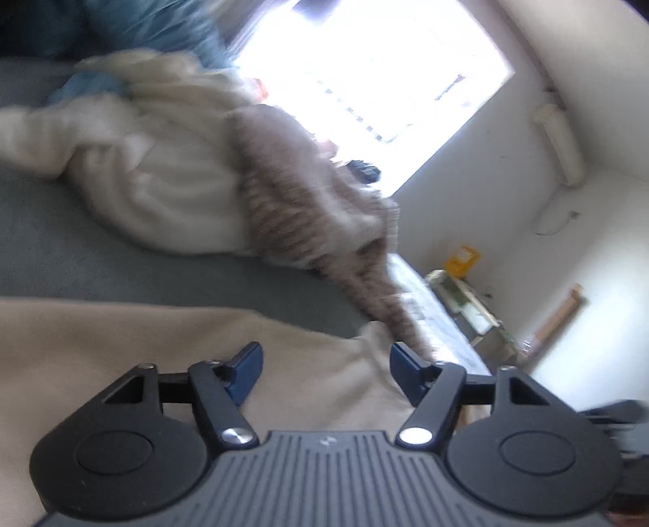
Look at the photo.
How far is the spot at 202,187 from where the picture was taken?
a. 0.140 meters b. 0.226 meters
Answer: b.
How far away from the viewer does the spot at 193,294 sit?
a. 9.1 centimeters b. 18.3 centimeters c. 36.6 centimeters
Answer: b.
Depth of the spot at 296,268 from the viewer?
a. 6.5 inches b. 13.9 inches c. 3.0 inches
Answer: b.
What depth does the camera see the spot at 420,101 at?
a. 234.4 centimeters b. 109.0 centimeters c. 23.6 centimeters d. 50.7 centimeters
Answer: a.
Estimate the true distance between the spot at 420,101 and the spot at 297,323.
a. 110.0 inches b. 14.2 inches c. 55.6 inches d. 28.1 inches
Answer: a.
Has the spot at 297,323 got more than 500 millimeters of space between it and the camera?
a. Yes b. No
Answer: b.
